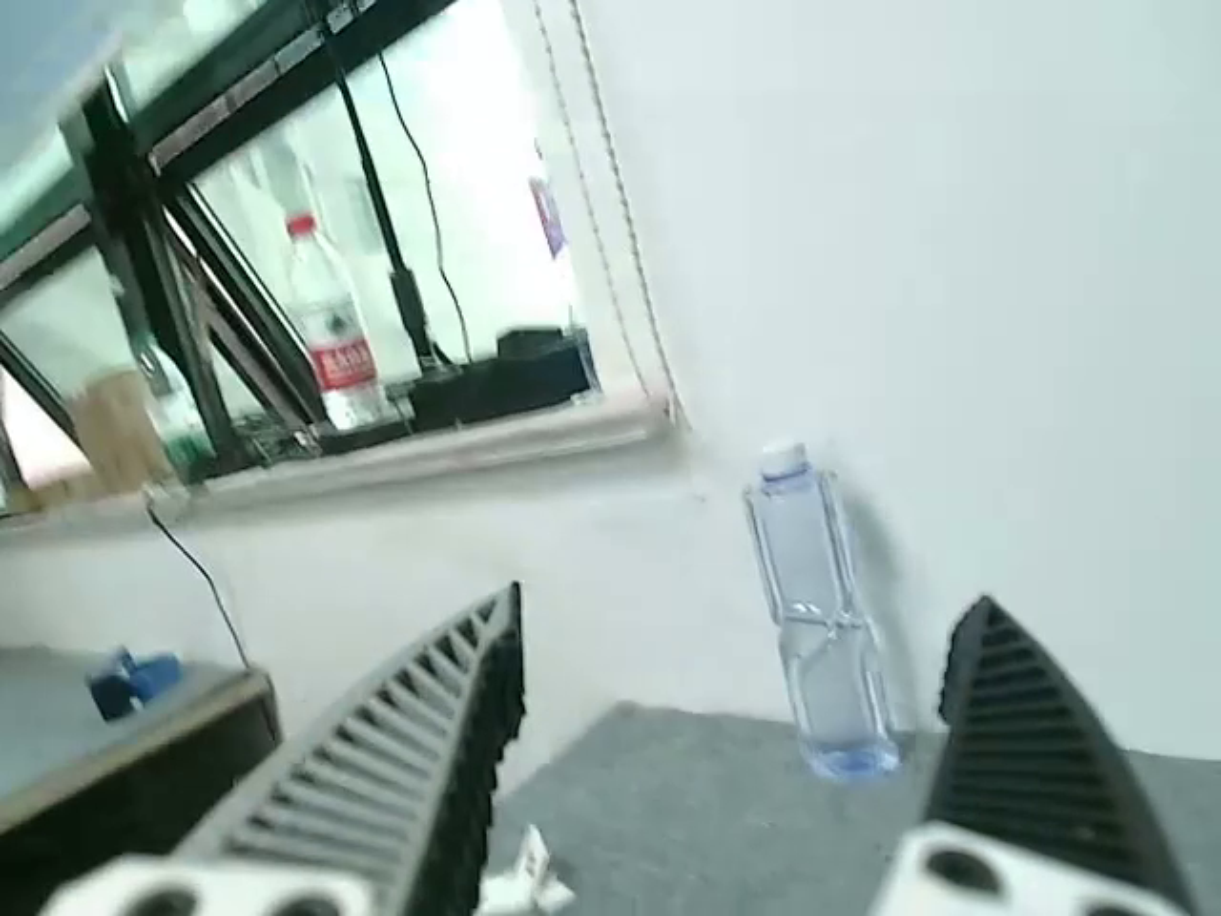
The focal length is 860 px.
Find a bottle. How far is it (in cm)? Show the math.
Location: (825, 632)
Endpoints: (783, 450), (858, 773)
Size in the image = sqrt((858 - 783)^2 + (773 - 450)^2) = 332 px
Physical size: about 21.5 cm
Depth = focal length * physical size / size in the image = 860 * 21.5 / 332 = 55.7 cm
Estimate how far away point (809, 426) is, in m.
0.585
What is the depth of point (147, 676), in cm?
121.8
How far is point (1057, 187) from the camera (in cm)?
46.2
